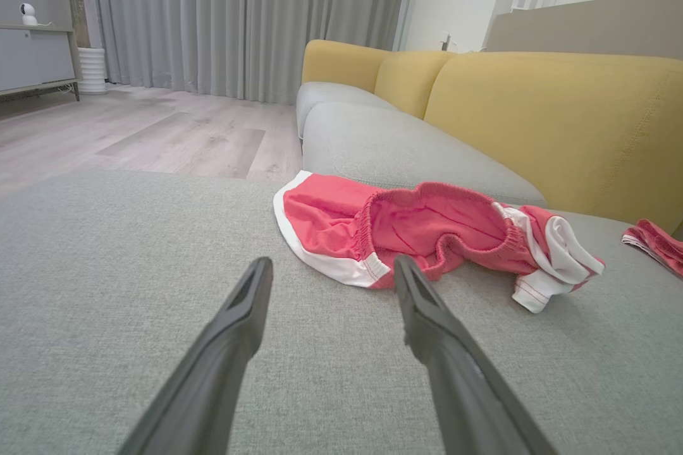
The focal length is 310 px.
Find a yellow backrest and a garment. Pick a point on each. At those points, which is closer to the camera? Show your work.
Yellow backrest: pixel (608, 125), depth ≈ 65.4 cm
Garment: pixel (352, 223), depth ≈ 29.3 cm
Depths: 29.3 < 65.4
Closer: garment
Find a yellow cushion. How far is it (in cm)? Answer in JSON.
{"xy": [408, 70], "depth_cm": 188.8}
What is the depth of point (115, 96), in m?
2.688
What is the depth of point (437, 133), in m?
1.106
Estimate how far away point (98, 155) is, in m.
1.460
